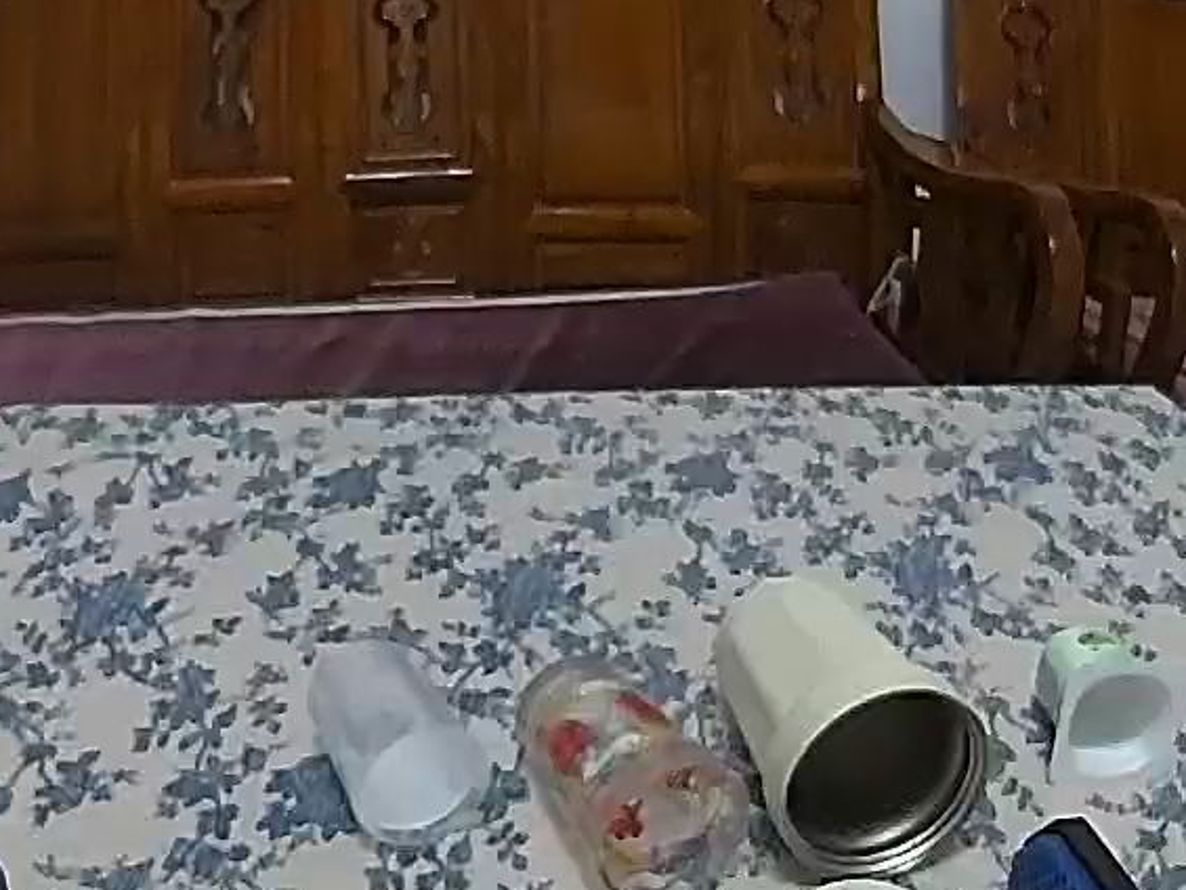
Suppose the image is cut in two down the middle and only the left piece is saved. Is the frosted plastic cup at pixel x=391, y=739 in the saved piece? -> yes
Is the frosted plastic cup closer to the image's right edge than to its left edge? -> no
